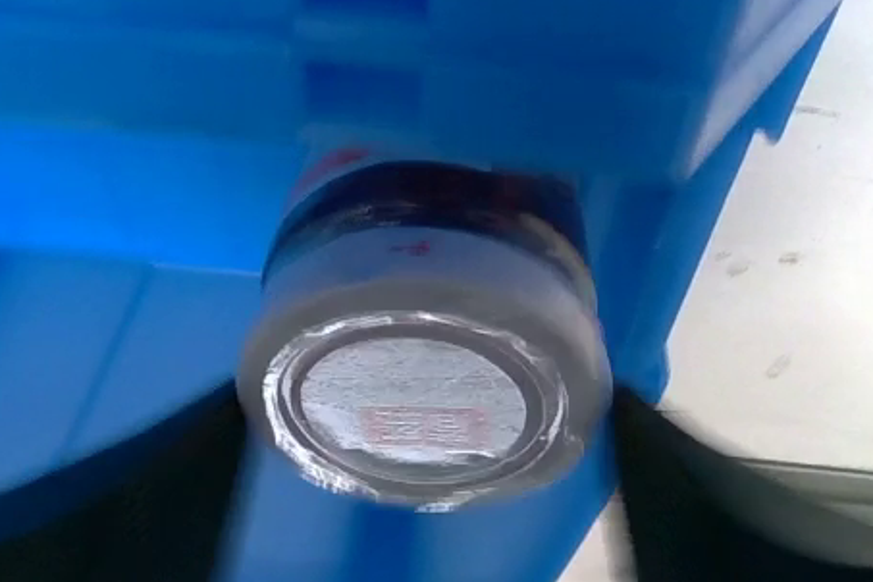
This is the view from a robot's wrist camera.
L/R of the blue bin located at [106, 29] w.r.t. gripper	left
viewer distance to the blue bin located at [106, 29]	7cm
